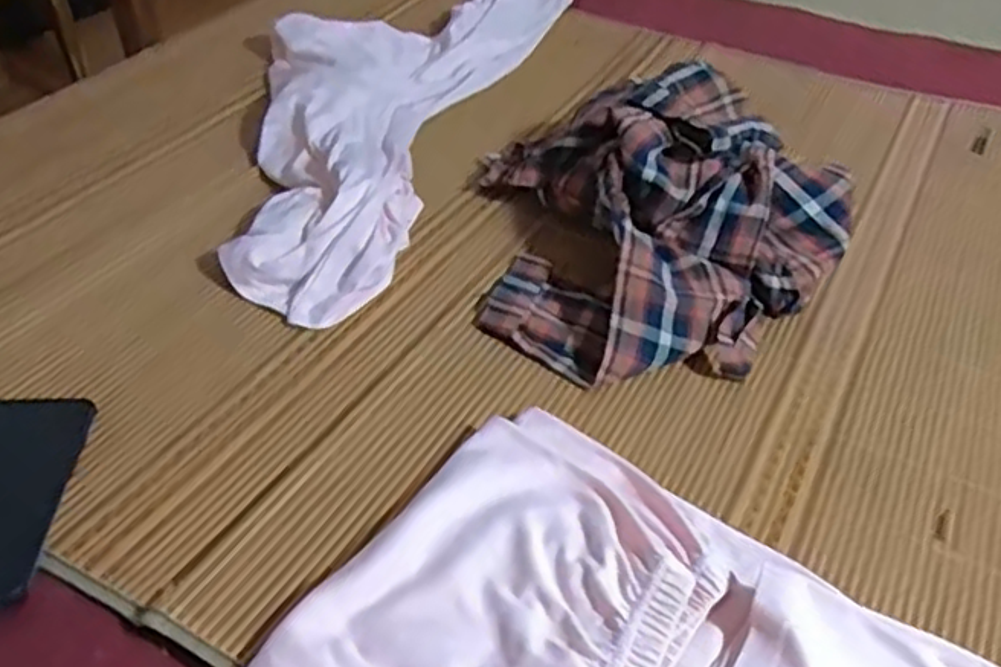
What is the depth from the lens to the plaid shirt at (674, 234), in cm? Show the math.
Edges: (479, 186), (852, 186)
True span parallel to the image plane: about 32.5 cm
Span in the image = 852 - 479 = 373 px
Focal length: about 870 px
Distance = focal length * true span / span in the image = 870 * 32.5 / 373 = 75.8 cm
